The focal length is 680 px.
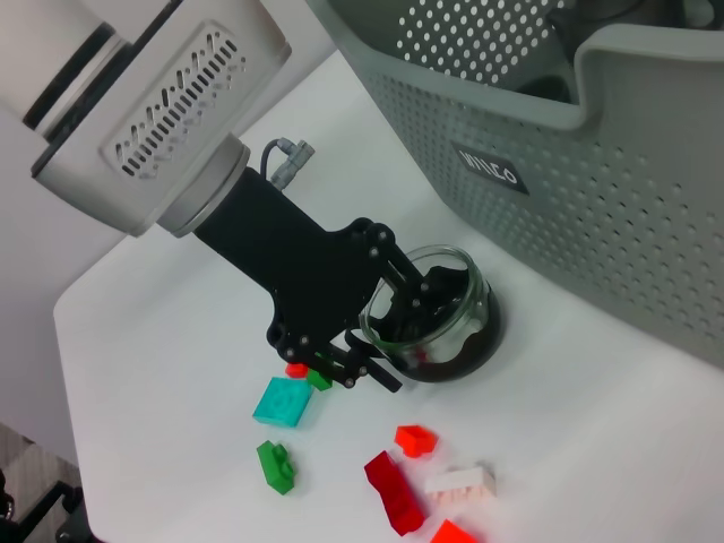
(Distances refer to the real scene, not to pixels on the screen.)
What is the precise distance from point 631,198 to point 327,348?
163 mm

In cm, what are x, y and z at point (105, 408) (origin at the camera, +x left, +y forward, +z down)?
(22.2, 58.2, 11.2)

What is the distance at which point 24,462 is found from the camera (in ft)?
6.899

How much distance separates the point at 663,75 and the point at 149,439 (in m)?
0.450

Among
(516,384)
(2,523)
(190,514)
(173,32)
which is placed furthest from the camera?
(2,523)

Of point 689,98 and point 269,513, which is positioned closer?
point 689,98

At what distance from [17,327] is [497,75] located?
1.994ft

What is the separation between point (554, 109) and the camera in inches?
9.36

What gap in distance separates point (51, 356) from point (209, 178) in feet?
2.117

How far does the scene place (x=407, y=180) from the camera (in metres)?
0.551

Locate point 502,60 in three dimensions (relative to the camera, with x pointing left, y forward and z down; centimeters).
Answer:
(-9.8, 50.5, -15.8)

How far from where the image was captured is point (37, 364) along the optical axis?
2.694ft

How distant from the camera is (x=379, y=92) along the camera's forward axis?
0.395 meters

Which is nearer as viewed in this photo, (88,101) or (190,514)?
(88,101)

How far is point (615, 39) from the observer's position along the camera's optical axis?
7.20 inches

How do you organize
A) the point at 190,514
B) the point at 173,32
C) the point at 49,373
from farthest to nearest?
the point at 49,373 → the point at 190,514 → the point at 173,32

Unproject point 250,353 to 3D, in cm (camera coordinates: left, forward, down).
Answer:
(9.0, 51.8, 5.9)

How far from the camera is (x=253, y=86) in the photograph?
25.2cm

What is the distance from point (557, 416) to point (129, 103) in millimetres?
241

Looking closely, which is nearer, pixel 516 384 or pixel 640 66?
pixel 640 66

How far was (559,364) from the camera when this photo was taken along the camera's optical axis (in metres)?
0.359

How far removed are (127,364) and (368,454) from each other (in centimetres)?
30.6

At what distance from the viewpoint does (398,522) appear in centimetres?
33.7
